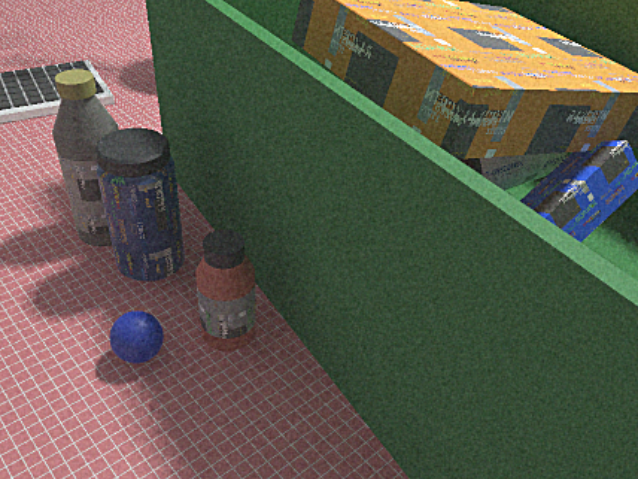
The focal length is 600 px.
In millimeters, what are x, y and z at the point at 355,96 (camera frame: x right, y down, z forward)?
(20, -78, 334)

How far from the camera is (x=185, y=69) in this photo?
532mm

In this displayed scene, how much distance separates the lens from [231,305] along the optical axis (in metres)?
0.44

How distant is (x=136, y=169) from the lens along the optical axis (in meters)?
0.46

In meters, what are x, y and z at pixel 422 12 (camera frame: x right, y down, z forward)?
(0.087, -0.190, 0.519)

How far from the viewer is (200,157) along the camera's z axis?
1.860ft

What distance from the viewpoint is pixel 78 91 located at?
0.49m

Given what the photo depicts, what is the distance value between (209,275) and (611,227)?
1.427 feet

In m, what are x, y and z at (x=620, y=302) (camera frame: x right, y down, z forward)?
(0.107, 0.022, 0.215)

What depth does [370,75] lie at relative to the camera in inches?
17.86

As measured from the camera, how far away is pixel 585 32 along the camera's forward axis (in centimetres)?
62.9

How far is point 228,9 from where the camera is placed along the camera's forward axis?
1.439ft

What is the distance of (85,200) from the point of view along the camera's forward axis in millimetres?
533
